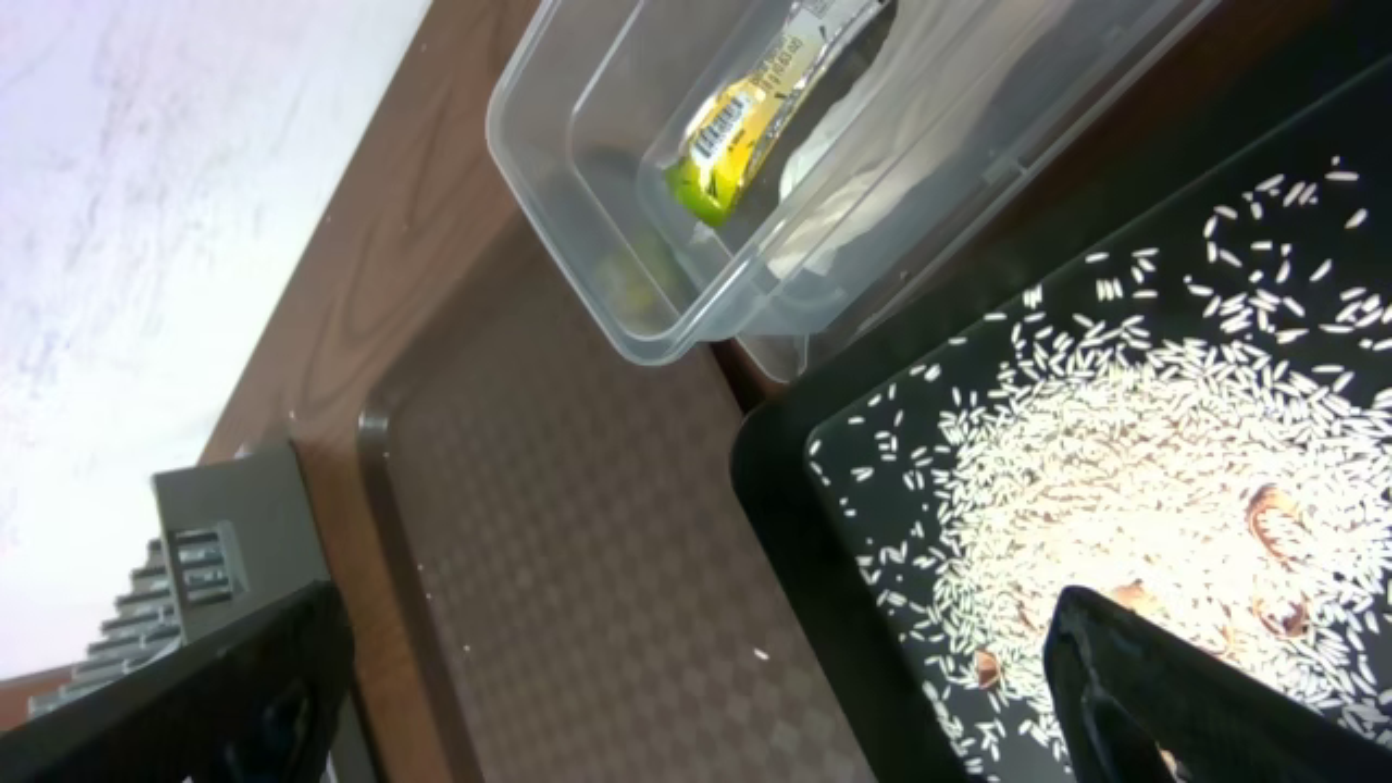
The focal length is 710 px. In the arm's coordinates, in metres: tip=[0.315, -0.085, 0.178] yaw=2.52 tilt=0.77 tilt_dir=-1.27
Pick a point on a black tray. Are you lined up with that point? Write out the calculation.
Black tray: pixel (1336, 53)
Where the gripper would land if lowered straight down: (1020, 494)
Offset right in the picture ≈ 0.080 m
Offset up in the picture ≈ 0.126 m
Picture right, in the arm's axes = (cos(yaw), sin(yaw)) = (cos(2.52), sin(2.52)) = (-0.813, 0.582)
Picture up, in the arm's axes = (-sin(yaw), cos(yaw)) = (-0.582, -0.813)
Move = offset right × picture right + offset up × picture up = 0.080 × (-0.813, 0.582) + 0.126 × (-0.582, -0.813) = (-0.138, -0.056) m
Goal = tip + move = (0.315, -0.085) + (-0.138, -0.056) = (0.177, -0.141) m
Length of the move = √((-0.138)² + (-0.056)²) = 0.149 m
Lined up (within 0.02 m)? 0.149 ≥ 0.02, so no
